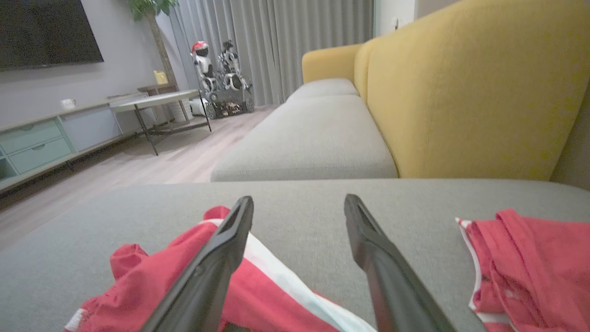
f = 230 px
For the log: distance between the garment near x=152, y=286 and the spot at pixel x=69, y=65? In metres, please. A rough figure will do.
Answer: 3.10 metres.
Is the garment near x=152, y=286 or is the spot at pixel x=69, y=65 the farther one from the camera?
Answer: The spot at pixel x=69, y=65.
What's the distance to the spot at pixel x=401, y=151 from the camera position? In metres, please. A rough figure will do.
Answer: 0.61 metres.
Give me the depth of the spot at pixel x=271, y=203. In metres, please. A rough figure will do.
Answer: 0.40 metres.
